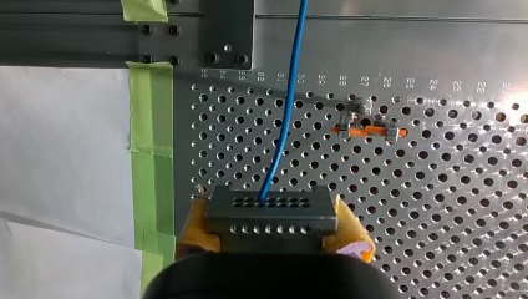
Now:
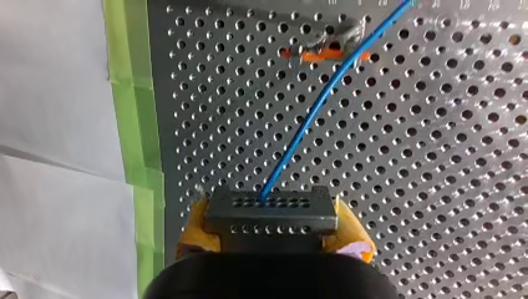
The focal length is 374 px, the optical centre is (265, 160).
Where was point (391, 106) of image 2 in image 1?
[398, 172]
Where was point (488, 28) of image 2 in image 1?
[478, 106]
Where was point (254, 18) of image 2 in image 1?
[272, 96]
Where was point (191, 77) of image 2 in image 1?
[210, 146]
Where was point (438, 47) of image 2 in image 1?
[437, 122]
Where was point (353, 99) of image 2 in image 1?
[362, 166]
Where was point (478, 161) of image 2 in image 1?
[478, 222]
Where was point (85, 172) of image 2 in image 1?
[93, 238]
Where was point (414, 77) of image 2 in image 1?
[416, 148]
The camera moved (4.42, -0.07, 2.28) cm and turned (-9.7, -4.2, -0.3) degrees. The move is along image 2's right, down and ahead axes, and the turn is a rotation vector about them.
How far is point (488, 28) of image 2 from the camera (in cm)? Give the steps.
Same point in image 1: (478, 106)
Lens distortion: small
Corrected for the turn = (478, 106) rotated by (9.7, 4.2, 0.3) degrees = (526, 36)
Shift in x = 526 − 488 = 38 px
Pixels from centre = 526 − 265 = 261 px
Depth = (focal length × move right − pixels from centre × move ahead) ÷ shift = (374 × 4.42 − 261 × 2.28) ÷ 38 = (1653.08 − 595.08) ÷ 38 = 1058 ÷ 38 = 27.8 cm
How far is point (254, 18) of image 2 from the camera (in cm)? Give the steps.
Same point in image 1: (272, 96)
Lens distortion: small
Corrected for the turn = (272, 96) rotated by (9.7, 4.2, 0.3) degrees = (301, 28)
Shift in x = 301 − 254 = 47 px
Pixels from centre = 301 − 265 = 36 px
Depth = (focal length × move right − pixels from centre × move ahead) ÷ shift = (374 × 4.42 − 36 × 2.28) ÷ 47 = (1653.08 − 82.08) ÷ 47 = 1571 ÷ 47 = 33.4 cm
